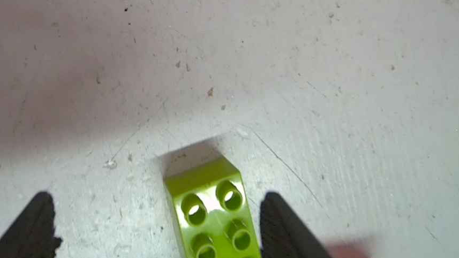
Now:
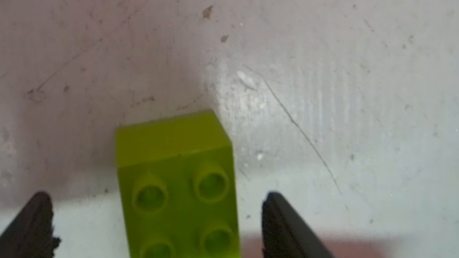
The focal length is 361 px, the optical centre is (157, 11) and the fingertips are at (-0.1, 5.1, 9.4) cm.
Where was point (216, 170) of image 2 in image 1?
[233, 189]
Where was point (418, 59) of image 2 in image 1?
[348, 102]
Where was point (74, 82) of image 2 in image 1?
[134, 151]
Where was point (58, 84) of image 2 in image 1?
[124, 154]
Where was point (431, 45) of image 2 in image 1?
[353, 91]
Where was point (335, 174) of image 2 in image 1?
[314, 191]
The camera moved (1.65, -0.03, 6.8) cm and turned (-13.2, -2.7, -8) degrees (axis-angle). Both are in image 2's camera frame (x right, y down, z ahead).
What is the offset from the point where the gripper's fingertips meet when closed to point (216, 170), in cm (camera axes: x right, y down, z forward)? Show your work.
In image 1: (233, 189)
Lens distortion: small, but non-square pixels can throw off triangulation
Estimated depth: about 9.4 cm
Right of the camera: about 1.5 cm
Down from the camera: about 3.9 cm
From the fingertips = (right, down, depth) - fingertips = (1.5, 3.9, 9.4) - (-0.1, 5.1, 9.4) = (1.6, -1.2, 0.0) cm
Between the fingers? maybe
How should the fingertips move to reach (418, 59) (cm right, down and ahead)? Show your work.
In image 1: (348, 102)
Lens distortion: small
With the camera's turn undone = (348, 102) rotated by (13.2, 2.7, 8) degrees = (354, 45)
Disparity in x = 354 - 418 = -64 px
Pixels from centre = 354 - 157 = 197 px
Depth = (focal length * move right - pixels from centre * move ahead) / disparity = (361 * 1.65 - 197 * 6.8) / (-64) = (595.65 - 1339.6) / (-64) = -743.95 / (-64) = 11.6 cm
Right of the camera = (x - centre x) * depth / focal length = (418 - 157) * 11.6 / 361 = 8.4 cm
Down from the camera = (y - centre y) * depth / focal length = (59 - 11) * 11.6 / 361 = 1.5 cm
From the fingertips = (right, down, depth) - fingertips = (8.4, 1.5, 11.6) - (-0.1, 5.1, 9.4) = (8.5, -3.6, 2.2) cm
Between the fingers? no
